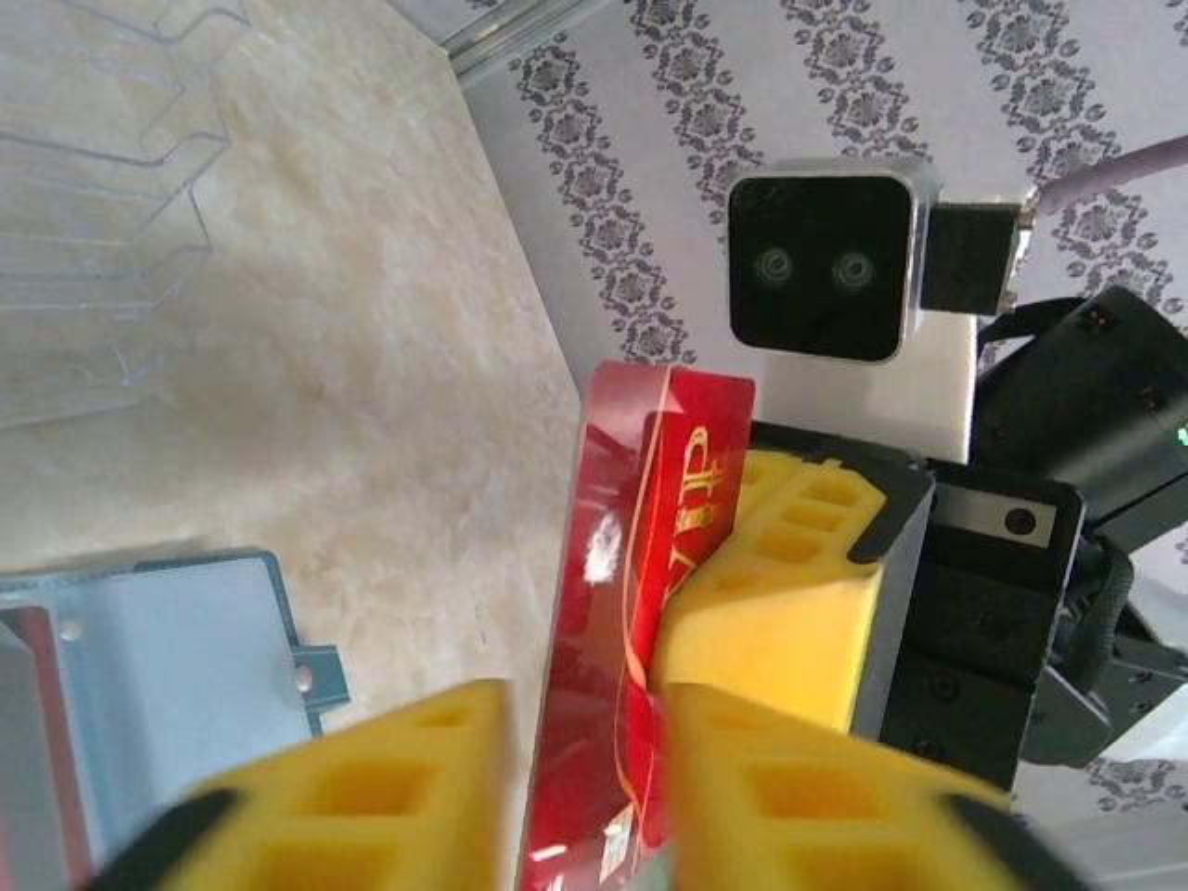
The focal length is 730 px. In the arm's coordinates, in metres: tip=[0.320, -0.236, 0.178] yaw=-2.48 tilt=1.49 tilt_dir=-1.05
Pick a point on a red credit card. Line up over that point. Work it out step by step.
Red credit card: pixel (665, 431)
Spot straight below the gripper: (555, 728)
Gap right in the image: about -0.019 m (as if seen from straight overhead; perspective puts the point's pixel right of the landing spot)
Gap up in the image: about 0.026 m
Image right, in the arm's axes = (cos(yaw), sin(yaw)) = (cos(-2.48), sin(-2.48)) = (-0.789, -0.614)
Image up, in the arm's axes = (-sin(yaw), cos(yaw)) = (0.614, -0.789)
Move = gap right * image right + gap up * image up = -0.019 * (-0.789, -0.614) + 0.026 * (0.614, -0.789) = (0.031, -0.009) m
Target = tip + move = (0.320, -0.236) + (0.031, -0.009) = (0.351, -0.245) m
Length of the move = sqrt(0.031^2 + (-0.009)^2) = 0.032 m
Lined up already (within 0.02 m)? 0.032 >= 0.02, so no
